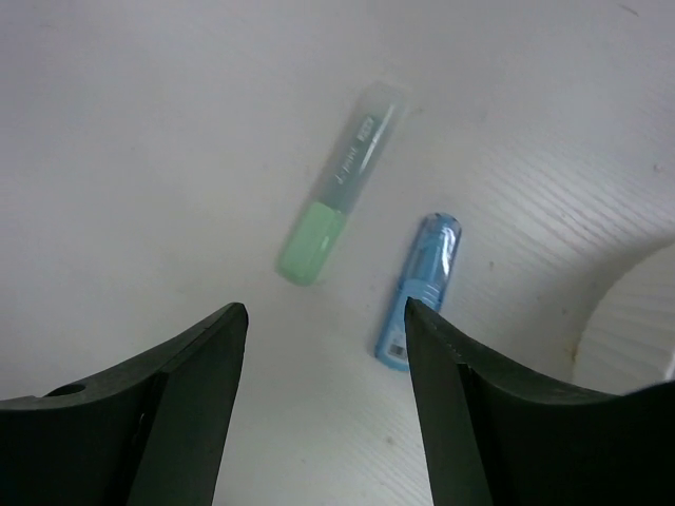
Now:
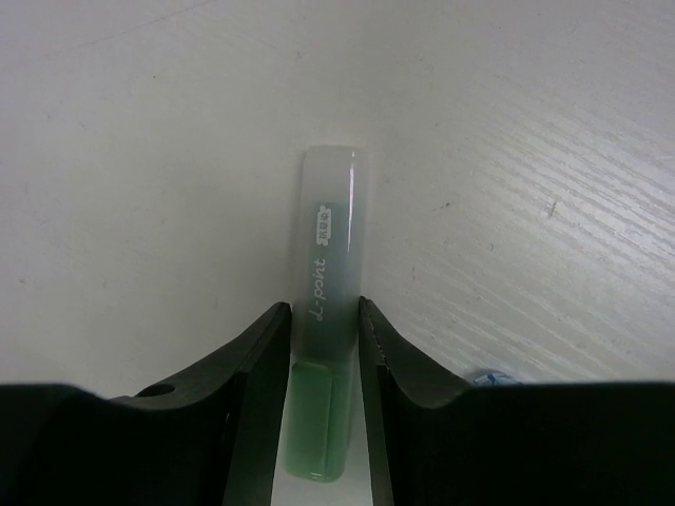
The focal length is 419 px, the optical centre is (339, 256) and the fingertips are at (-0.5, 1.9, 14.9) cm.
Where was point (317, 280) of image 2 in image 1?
[348, 159]
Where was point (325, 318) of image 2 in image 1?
[344, 183]
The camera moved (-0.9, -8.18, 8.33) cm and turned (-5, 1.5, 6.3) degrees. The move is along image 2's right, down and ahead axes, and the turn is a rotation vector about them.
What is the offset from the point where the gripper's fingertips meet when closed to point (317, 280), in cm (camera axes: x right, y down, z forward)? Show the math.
In image 1: (348, 159)
Lens distortion: small
Corrected for the turn = (348, 159) rotated by (5, -1.5, -6.3) degrees = (324, 120)
Shift in y = 120 − 280 = -160 px
Pixels from centre = 120 − 256 = -136 px
Depth = (focal length × move down − pixels from centre × move ahead) / shift = (419 × (-8.18) − (-136) × 8.33) / (-160) = (-3427.42 − (-1132.88)) / (-160) = -2294.54 / (-160) = 14.3 cm
Right of the camera = (x − centre x) × depth / focal length = (317 − 339) × 14.3 / 419 = -0.8 cm
Down from the camera = (y − centre y) × depth / focal length = (280 − 256) × 14.3 / 419 = 0.8 cm
Offset = (right, down, depth) − fingertips = (-0.8, 0.8, 14.3) − (-0.5, 1.9, 14.9) = (-0.3, -1.1, -0.6) cm
Would the fingertips close on that exact spot? maybe
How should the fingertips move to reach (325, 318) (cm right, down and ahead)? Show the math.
In image 1: (344, 183)
Lens distortion: small
Corrected for the turn = (344, 183) rotated by (5, -1.5, -6.3) degrees = (323, 145)
Shift in y = 145 − 318 = -173 px
Pixels from centre = 145 − 256 = -111 px
Depth = (focal length × move down − pixels from centre × move ahead) / shift = (419 × (-8.18) − (-111) × 8.33) / (-173) = (-3427.42 − (-924.63)) / (-173) = -2502.79 / (-173) = 14.5 cm
Right of the camera = (x − centre x) × depth / focal length = (325 − 339) × 14.5 / 419 = -0.5 cm
Down from the camera = (y − centre y) × depth / focal length = (318 − 256) × 14.5 / 419 = 2.1 cm
Offset = (right, down, depth) − fingertips = (-0.5, 2.1, 14.5) − (-0.5, 1.9, 14.9) = (0.0, 0.2, -0.4) cm
Would the fingertips close on that exact spot? yes
